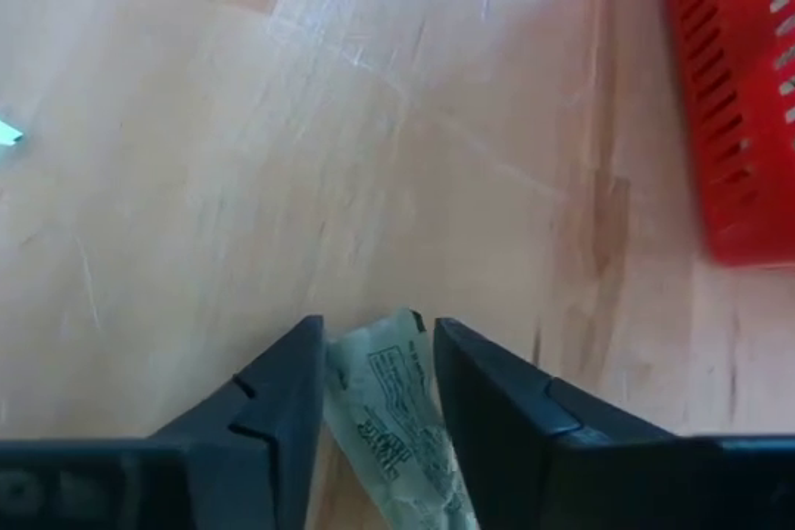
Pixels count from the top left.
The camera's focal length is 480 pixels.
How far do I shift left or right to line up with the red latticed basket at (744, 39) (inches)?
right 3.4
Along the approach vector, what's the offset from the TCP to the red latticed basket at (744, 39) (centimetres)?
2.9
